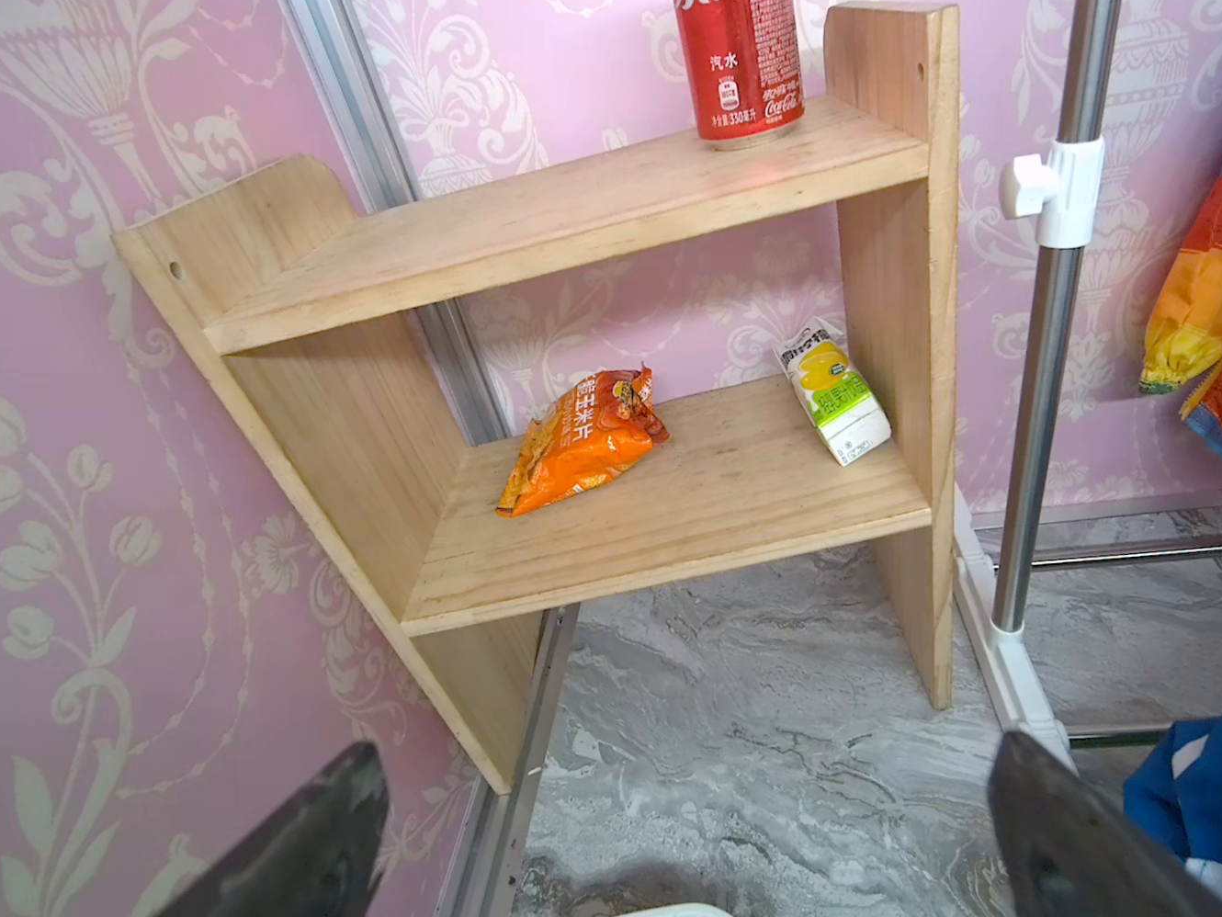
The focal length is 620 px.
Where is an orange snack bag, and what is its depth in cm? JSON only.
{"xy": [601, 426], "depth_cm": 46.9}
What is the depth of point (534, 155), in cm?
53.1
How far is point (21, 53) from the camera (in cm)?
28.1
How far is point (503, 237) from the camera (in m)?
0.330
